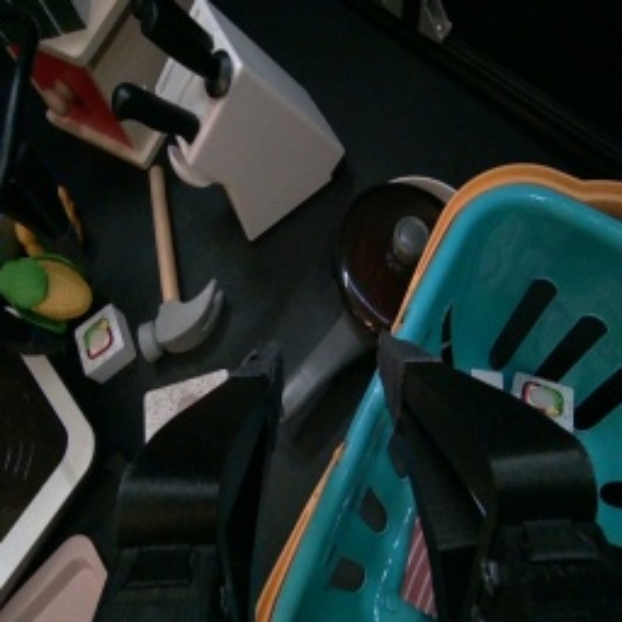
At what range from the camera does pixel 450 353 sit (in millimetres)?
295

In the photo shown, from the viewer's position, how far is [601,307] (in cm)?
22.6

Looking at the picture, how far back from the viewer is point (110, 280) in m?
0.41

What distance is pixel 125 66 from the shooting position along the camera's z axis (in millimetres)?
393

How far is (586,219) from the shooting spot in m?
0.20

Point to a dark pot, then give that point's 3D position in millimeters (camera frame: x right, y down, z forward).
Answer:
(389, 244), at (65, -42, 315)

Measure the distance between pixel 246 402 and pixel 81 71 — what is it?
0.40 m

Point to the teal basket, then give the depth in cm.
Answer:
(535,268), 23.6 cm

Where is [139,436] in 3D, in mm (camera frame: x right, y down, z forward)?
(-156, 85, 346)

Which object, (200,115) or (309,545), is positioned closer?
(309,545)

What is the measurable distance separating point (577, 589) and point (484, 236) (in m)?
0.18

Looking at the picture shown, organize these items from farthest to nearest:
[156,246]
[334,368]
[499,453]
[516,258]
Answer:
[156,246]
[334,368]
[516,258]
[499,453]

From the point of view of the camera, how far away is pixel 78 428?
320mm

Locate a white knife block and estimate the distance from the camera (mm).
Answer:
[244, 122], 295 mm

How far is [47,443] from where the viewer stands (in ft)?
1.05

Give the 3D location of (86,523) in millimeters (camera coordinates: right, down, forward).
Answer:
(-194, 137, 326)

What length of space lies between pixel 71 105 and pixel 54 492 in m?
0.33

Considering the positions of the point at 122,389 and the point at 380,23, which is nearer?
the point at 122,389

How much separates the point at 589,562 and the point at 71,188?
54.7 cm

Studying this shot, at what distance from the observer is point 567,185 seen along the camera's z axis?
8.41 inches
